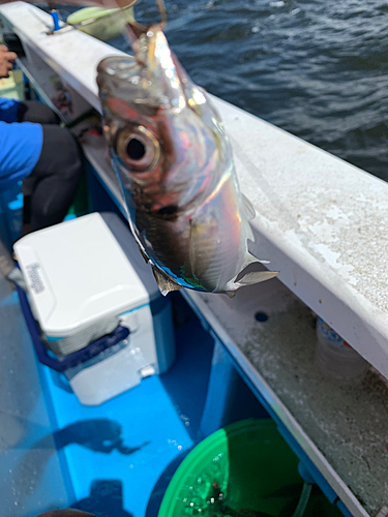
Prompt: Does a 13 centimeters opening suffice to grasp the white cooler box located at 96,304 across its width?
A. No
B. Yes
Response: A.

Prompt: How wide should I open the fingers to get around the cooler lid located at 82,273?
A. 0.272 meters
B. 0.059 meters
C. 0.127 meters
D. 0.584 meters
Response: A.

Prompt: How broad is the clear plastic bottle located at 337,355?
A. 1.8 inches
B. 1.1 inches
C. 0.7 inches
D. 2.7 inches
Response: D.

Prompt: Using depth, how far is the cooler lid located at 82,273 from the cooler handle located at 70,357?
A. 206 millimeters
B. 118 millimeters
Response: A.

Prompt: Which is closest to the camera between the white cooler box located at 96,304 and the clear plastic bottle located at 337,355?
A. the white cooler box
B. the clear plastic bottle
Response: B.

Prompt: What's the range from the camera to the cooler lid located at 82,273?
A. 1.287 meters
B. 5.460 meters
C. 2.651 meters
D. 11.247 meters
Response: A.

